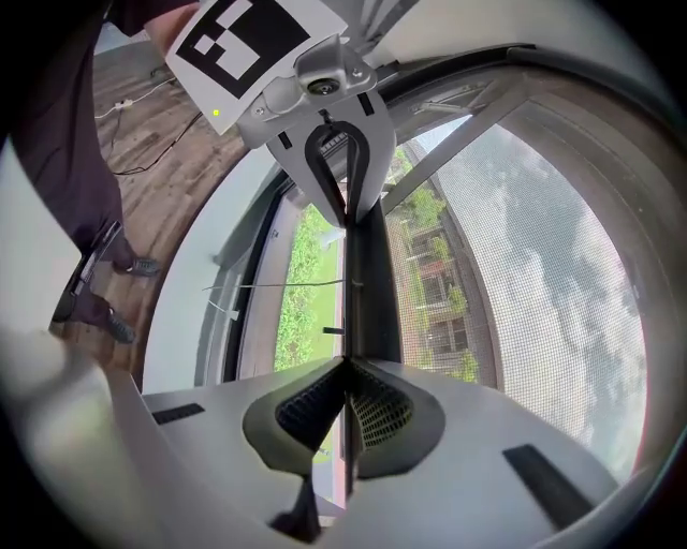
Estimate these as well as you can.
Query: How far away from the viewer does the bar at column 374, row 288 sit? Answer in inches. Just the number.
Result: 5.3
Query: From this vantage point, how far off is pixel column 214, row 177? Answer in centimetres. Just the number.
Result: 105.2
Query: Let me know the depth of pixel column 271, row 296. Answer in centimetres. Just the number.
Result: 38.9
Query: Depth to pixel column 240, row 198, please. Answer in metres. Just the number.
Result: 1.143
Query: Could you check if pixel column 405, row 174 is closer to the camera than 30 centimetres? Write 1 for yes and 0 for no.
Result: 0
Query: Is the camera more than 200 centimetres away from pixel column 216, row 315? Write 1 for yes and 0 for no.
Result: 0
